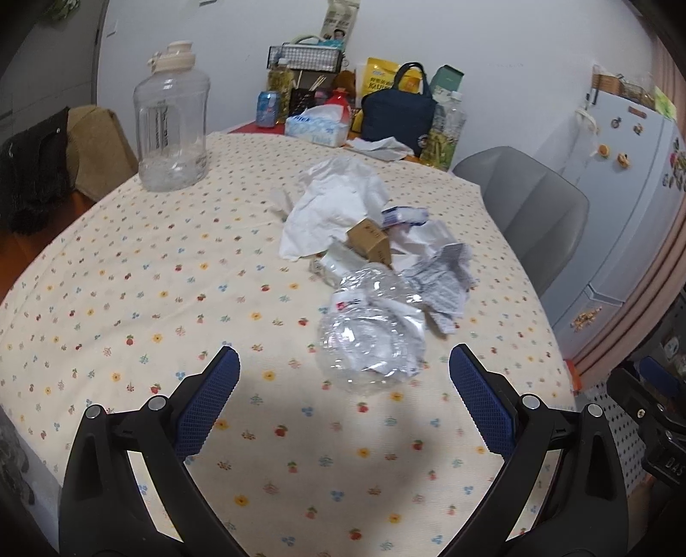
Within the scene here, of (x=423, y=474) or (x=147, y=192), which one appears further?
(x=147, y=192)

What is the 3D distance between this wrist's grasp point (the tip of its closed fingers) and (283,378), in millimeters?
62

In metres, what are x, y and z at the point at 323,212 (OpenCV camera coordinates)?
(-0.018, -0.060, 0.253)

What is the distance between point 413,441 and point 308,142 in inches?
24.08

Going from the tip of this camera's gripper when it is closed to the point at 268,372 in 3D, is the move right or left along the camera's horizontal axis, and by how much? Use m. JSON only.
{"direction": "left", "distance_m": 0.050}

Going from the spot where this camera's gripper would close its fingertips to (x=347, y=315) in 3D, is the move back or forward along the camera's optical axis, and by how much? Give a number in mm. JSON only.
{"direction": "forward", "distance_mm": 55}

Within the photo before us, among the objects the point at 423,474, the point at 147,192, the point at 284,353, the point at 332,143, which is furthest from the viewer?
the point at 332,143

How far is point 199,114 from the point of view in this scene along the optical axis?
28.8 cm

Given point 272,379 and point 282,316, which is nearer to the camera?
point 272,379

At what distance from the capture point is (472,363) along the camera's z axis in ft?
0.29

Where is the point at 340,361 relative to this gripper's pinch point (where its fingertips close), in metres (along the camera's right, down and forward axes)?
(-0.002, 0.028, 0.051)

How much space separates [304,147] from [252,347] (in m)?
0.49

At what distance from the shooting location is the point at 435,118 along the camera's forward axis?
57.1 centimetres

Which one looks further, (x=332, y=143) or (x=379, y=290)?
(x=332, y=143)

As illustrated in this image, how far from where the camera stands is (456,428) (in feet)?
0.50

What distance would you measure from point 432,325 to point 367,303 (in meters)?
0.08

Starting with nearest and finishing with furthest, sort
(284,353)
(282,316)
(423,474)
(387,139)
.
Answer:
(423,474) < (284,353) < (282,316) < (387,139)

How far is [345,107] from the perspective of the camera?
631 millimetres

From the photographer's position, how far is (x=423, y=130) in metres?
0.64

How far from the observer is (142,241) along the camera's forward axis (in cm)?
22.8

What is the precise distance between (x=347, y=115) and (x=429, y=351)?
669mm

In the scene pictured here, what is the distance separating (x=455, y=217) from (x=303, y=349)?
0.36 meters

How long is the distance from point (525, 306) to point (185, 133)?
0.52m

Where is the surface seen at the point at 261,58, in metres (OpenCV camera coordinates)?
(-0.328, -0.870, 0.758)

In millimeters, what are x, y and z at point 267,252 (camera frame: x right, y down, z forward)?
(-75, -22, 256)

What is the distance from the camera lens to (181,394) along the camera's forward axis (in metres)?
0.07

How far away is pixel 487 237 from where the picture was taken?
396 millimetres
